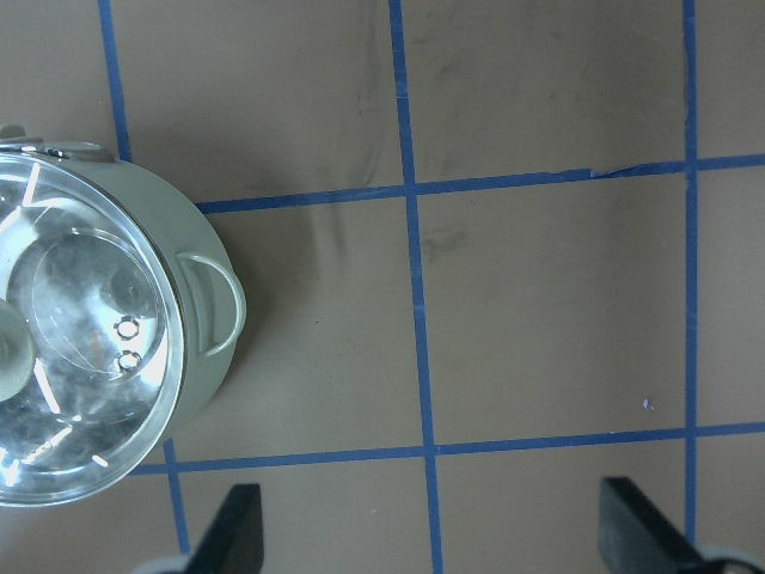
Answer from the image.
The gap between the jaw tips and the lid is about 37.7 cm.
